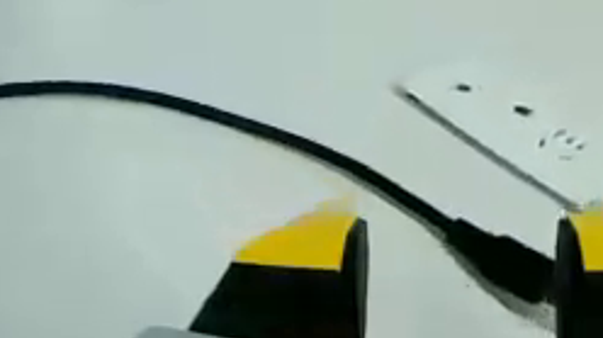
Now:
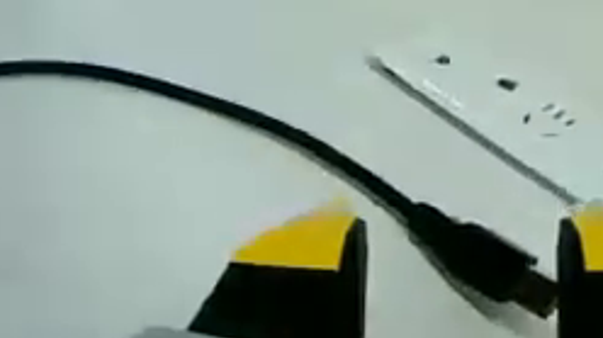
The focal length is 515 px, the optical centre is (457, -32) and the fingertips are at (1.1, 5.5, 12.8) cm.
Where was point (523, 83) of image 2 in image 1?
[538, 110]
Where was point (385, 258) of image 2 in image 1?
[388, 260]
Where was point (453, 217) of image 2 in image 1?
[487, 230]
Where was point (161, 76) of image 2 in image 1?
[185, 96]
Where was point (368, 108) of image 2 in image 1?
[394, 131]
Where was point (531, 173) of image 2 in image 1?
[548, 192]
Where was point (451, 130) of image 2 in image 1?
[473, 153]
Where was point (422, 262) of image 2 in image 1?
[456, 270]
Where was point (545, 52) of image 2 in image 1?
[554, 78]
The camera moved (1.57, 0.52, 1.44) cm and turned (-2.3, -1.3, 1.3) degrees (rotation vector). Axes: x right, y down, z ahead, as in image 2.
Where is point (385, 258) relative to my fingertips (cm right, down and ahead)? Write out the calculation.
Same point in image 1: (388, 260)
Lens distortion: too large to triangulate
Estimated depth ≈ 13.4 cm
Right of the camera ≈ -2.1 cm
Down from the camera ≈ 8.6 cm
Offset = (right, down, depth) - fingertips = (-2.1, 8.6, 13.4) - (1.1, 5.5, 12.8) = (-3.2, 3.1, 0.6) cm
If I closed now, would that point be between the fingertips? no
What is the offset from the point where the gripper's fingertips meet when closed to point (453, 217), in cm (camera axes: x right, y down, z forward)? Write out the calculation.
Same point in image 1: (487, 230)
Lens distortion: significant, but it mostly cancels in the depth
With the camera's turn undone = (487, 230) rotated by (2.3, 1.3, -1.3) degrees = (504, 204)
Disparity in x = 504 - 453 = 51 px
Pixels from centre = 504 - 457 = 47 px
Depth = (focal length × move right - pixels from centre × move ahead) / disparity = (515 × 1.57 - 47 × 1.44) / 51 = (808.55 - 67.68) / 51 = 740.87 / 51 = 14.5 cm
Right of the camera ≈ -0.1 cm
Down from the camera ≈ 7.6 cm
Offset = (right, down, depth) - fingertips = (-0.1, 7.6, 14.5) - (1.1, 5.5, 12.8) = (-1.2, 2.1, 1.7) cm
If I closed now, would that point be between the fingertips? no
